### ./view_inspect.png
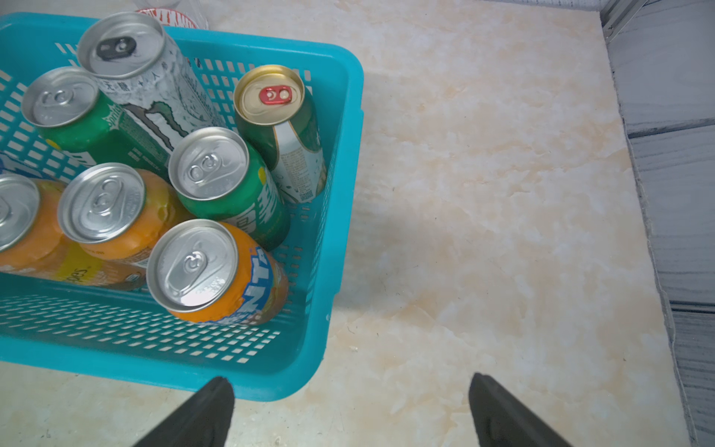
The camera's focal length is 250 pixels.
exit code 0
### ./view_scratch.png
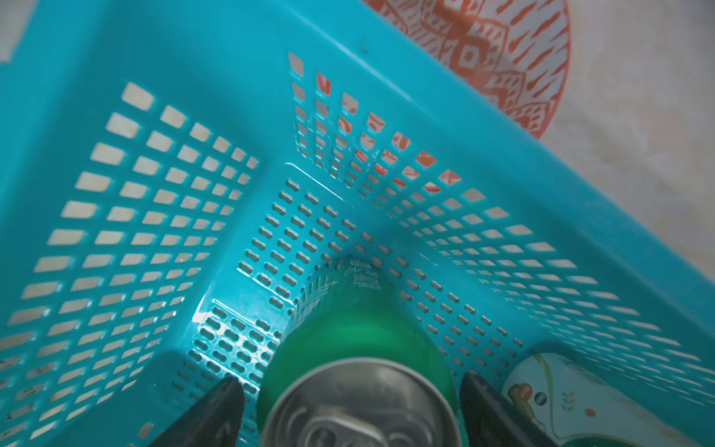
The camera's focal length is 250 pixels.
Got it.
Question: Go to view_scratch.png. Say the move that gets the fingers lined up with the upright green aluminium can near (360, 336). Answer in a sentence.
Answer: Aligning the claw with the upright green aluminium can near (360, 336) in the tool frame takes 0.1 inches right and 1.2 inches up.

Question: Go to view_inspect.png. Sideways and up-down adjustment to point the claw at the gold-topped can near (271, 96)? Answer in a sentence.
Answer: The planar move that aligns the end effector with the gold-topped can near (271, 96) is 2.5 inches left and 3.6 inches up.

